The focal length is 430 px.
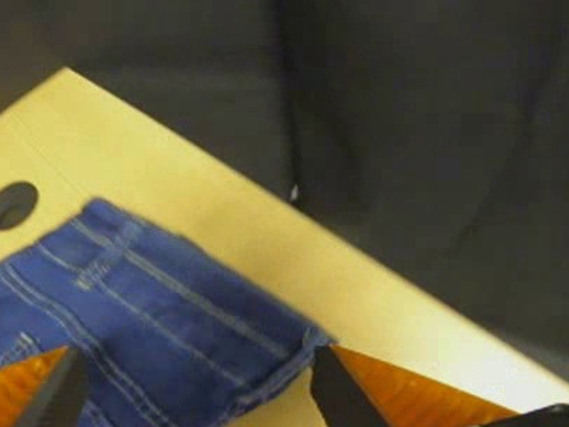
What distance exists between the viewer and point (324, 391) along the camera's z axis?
14.3 centimetres

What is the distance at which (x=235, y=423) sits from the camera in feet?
0.635

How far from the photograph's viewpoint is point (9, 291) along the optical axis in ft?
0.732

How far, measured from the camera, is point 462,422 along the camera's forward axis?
0.091m

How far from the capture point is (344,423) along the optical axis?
0.118m

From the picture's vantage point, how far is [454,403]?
102mm

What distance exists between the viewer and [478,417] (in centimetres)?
9.2

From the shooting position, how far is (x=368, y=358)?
0.455ft

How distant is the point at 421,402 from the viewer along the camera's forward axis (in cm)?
10.5
